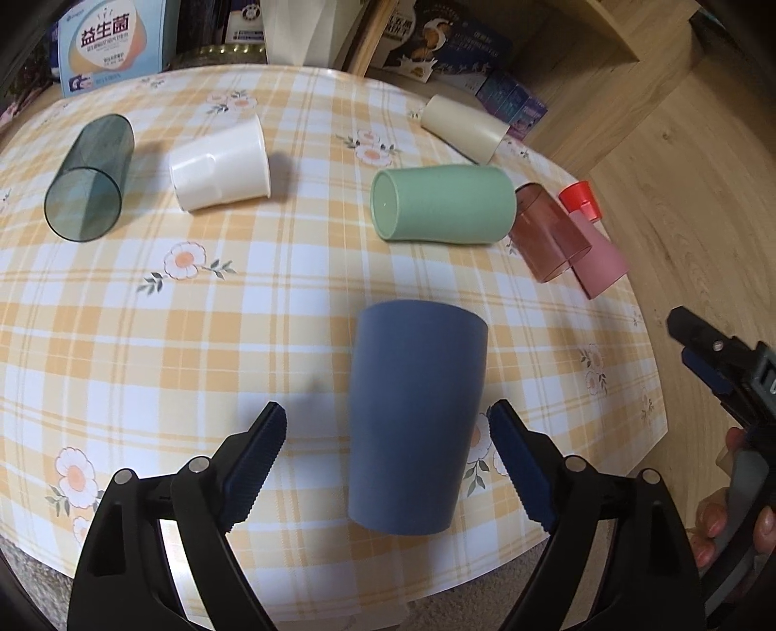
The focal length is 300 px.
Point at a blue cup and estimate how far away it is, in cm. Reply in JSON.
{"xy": [418, 353], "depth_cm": 11.6}
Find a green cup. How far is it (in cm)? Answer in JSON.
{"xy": [448, 202], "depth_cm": 19.8}
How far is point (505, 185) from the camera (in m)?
0.208
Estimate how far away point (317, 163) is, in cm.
23.8
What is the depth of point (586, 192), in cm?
37.3
